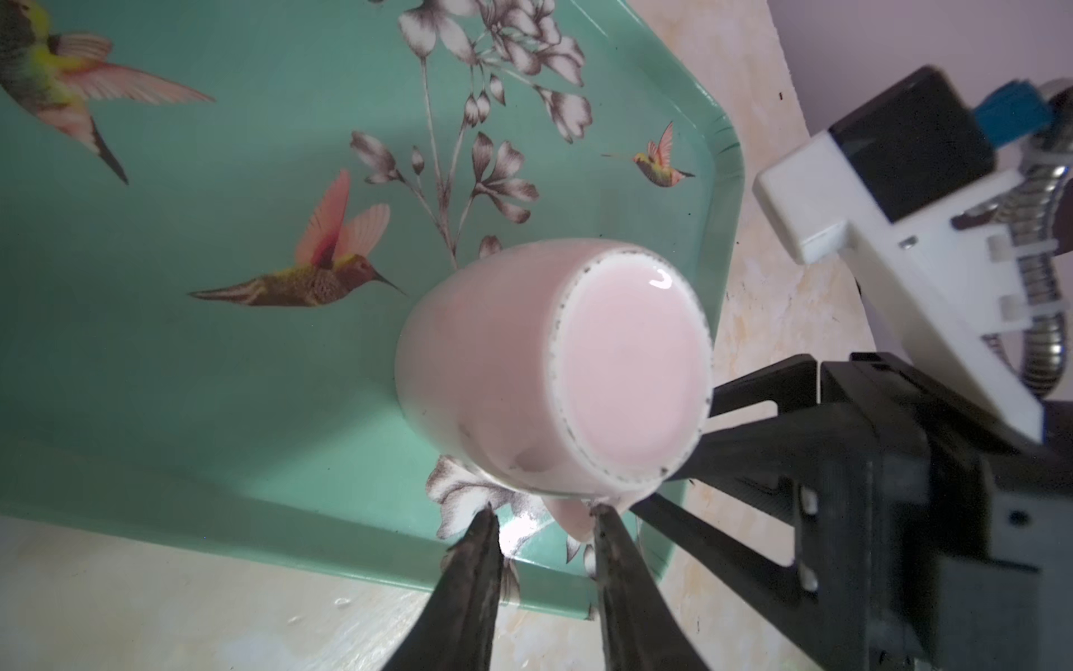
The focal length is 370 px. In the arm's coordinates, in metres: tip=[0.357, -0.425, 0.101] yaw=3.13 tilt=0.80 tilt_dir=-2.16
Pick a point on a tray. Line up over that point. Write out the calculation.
Tray: pixel (203, 425)
Spot straight below the gripper: (448, 475)
Offset right in the image ≈ -0.084 m
Offset up in the image ≈ 0.024 m
Image right, in the arm's axes = (cos(yaw), sin(yaw)) = (cos(3.13), sin(3.13)) = (-1.000, 0.012)
Image up, in the arm's axes = (-sin(yaw), cos(yaw)) = (-0.012, -1.000)
Move = offset right × image right + offset up × image up = -0.084 × (-1.000, 0.012) + 0.024 × (-0.012, -1.000) = (0.084, -0.025) m
Target = tip + move = (0.357, -0.425) + (0.084, -0.025) = (0.441, -0.450) m
Length of the move = √(0.084² + (-0.025)²) = 0.088 m
Lined up before moving (within 0.02 m)? 0.088 ≥ 0.02, so no
